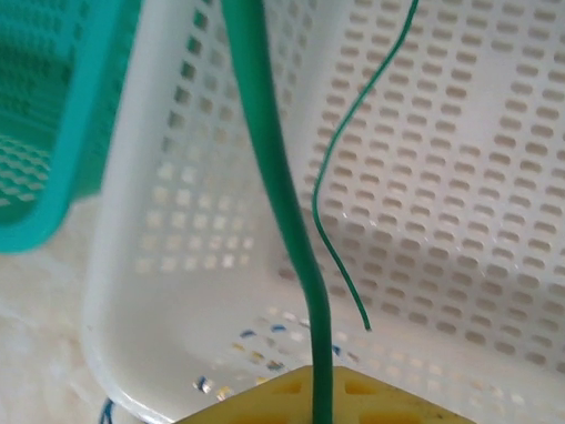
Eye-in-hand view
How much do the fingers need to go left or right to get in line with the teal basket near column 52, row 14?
185 millimetres left
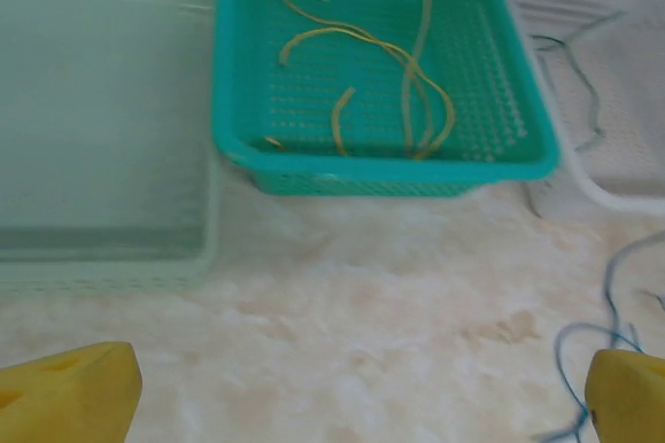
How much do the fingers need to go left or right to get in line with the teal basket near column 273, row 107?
85 millimetres left
